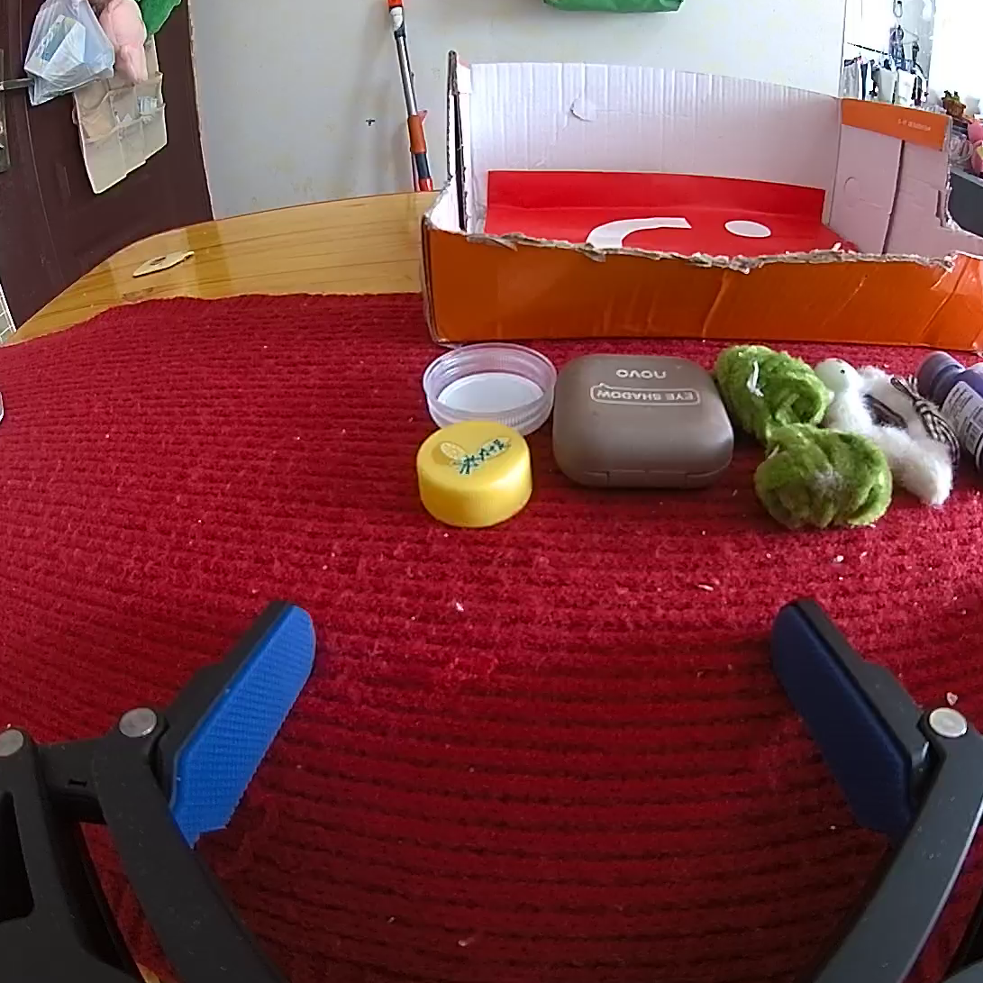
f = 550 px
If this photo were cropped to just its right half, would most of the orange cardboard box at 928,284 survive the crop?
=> yes
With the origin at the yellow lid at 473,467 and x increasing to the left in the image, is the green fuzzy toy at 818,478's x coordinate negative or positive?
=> negative
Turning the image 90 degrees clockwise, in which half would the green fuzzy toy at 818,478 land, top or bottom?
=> bottom
